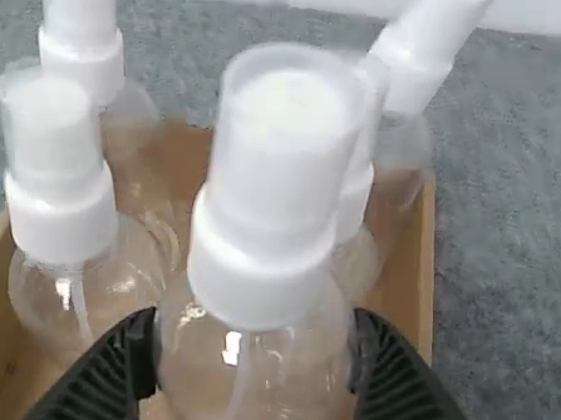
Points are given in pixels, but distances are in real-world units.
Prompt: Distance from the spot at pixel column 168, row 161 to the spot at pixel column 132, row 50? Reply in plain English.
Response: Straight-line distance, the spot at pixel column 132, row 50 to the spot at pixel column 168, row 161: 12.5 centimeters.

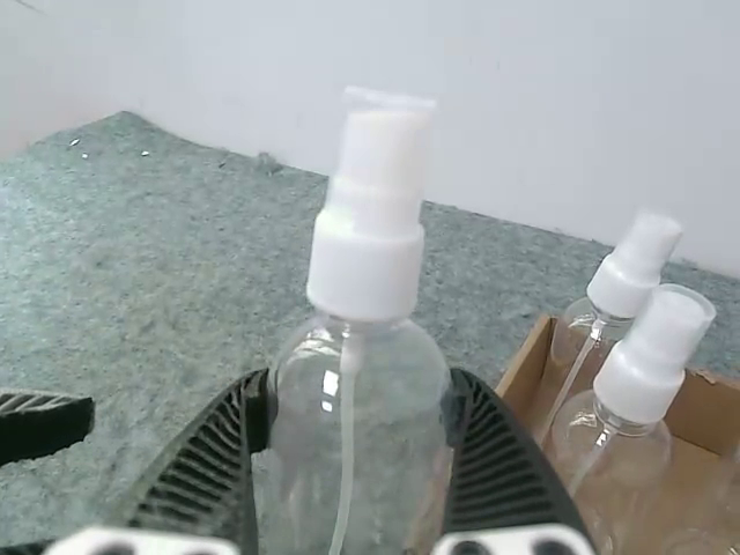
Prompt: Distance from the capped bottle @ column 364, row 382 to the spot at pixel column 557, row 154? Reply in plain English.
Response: Straight-line distance, the spot at pixel column 557, row 154 to the capped bottle @ column 364, row 382: 34.6 centimeters.

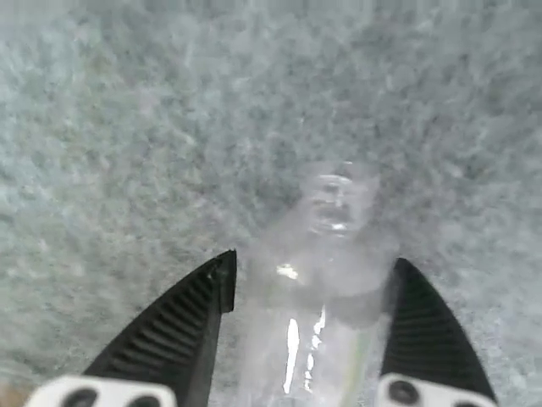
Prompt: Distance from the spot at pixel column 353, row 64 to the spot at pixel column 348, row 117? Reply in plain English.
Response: Straight-line distance, the spot at pixel column 348, row 117 to the spot at pixel column 353, row 64: 1.5 centimeters.

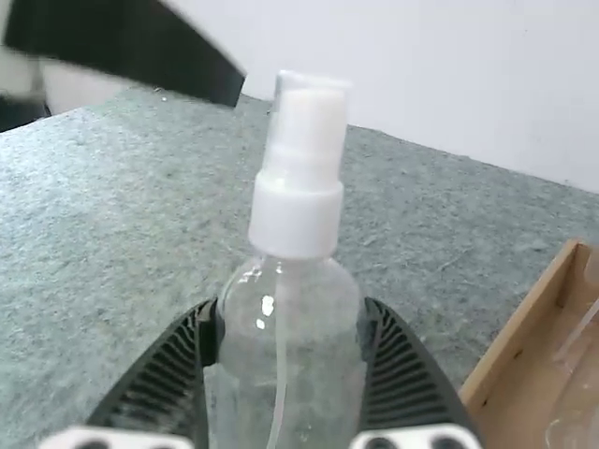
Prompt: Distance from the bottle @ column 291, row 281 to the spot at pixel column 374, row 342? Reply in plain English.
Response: Straight-line distance, the spot at pixel column 374, row 342 to the bottle @ column 291, row 281: 2.6 centimeters.

